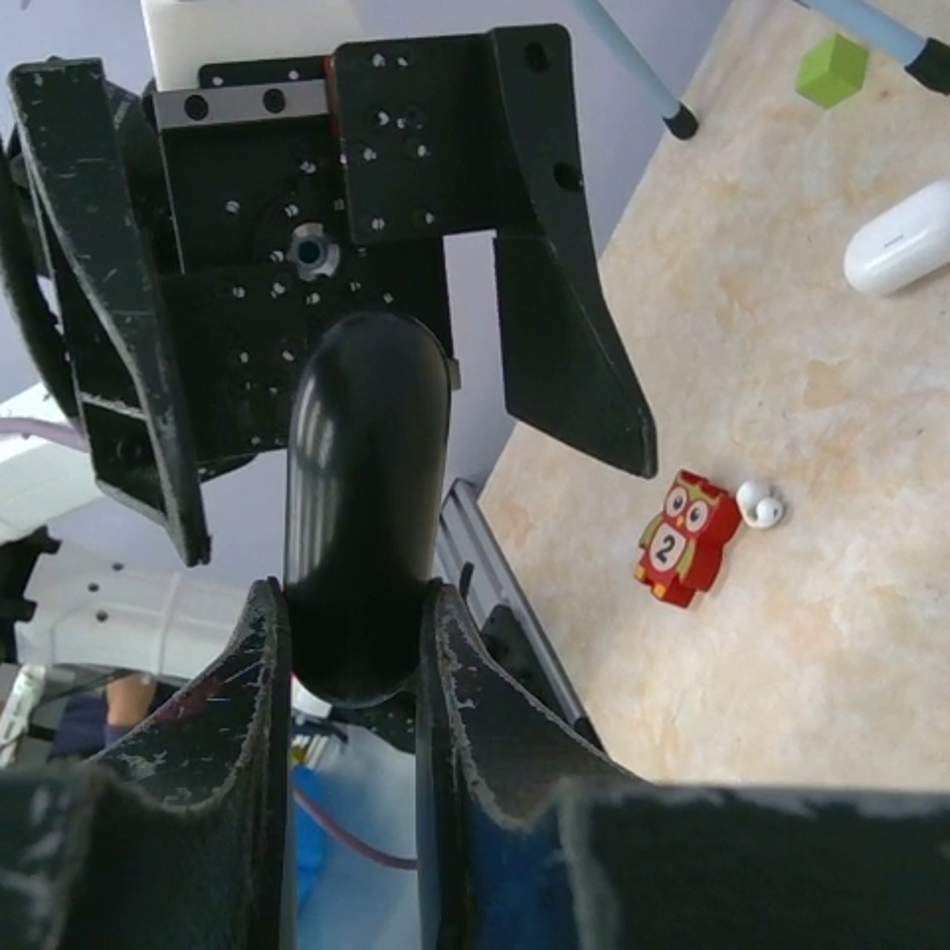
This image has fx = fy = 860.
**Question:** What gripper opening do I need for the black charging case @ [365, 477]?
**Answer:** approx. 0.9 in

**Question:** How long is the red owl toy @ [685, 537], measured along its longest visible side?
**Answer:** approx. 2.8 in

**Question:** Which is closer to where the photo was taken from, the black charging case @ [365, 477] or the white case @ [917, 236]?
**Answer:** the black charging case

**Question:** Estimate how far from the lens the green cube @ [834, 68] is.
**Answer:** approx. 19.0 in

